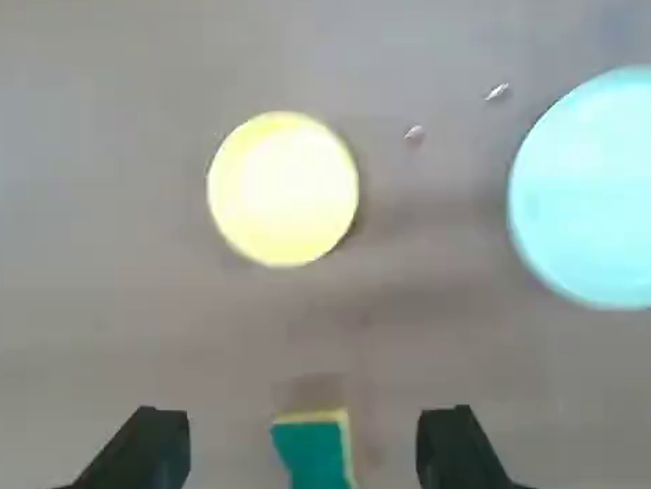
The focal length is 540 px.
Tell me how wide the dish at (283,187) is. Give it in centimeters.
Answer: 12cm
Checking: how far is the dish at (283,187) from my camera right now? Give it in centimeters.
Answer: 46cm
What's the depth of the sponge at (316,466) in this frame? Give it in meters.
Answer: 0.49m
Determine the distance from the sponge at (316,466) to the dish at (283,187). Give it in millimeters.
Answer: 256mm
